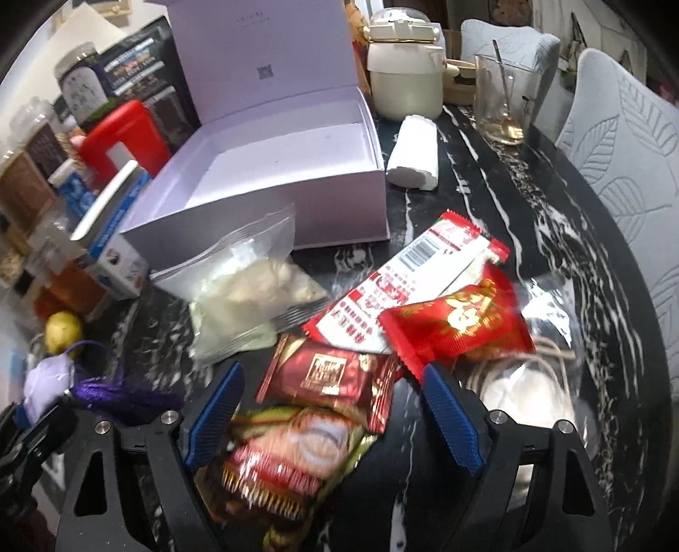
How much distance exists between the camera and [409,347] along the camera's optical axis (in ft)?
0.377

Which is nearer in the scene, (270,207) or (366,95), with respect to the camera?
(270,207)

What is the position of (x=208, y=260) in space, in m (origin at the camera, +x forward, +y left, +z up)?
(0.127, 0.067, 0.016)

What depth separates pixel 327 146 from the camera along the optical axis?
0.268 m

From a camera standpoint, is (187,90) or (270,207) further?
(187,90)

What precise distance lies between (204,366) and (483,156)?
1.071 ft

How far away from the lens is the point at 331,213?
16.3 cm

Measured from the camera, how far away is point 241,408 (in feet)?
0.440

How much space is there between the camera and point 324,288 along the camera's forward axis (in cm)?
16.9

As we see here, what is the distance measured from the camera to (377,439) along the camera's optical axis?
0.115m

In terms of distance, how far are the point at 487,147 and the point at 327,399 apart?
31.1 centimetres

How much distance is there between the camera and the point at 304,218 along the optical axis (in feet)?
0.544

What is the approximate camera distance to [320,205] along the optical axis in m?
0.157

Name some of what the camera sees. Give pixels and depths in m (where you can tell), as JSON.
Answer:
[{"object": "jars", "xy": [38, 169]}, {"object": "striped snack packet", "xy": [296, 458], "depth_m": 0.082}, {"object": "red packet", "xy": [458, 327], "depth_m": 0.104}, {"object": "open lilac box", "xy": [271, 169], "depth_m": 0.261}]

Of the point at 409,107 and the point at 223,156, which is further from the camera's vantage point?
the point at 223,156

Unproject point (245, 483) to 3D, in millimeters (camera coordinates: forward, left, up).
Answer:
(70, 31, -69)

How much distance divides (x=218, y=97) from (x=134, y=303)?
278 mm

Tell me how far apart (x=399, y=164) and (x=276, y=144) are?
0.599 feet
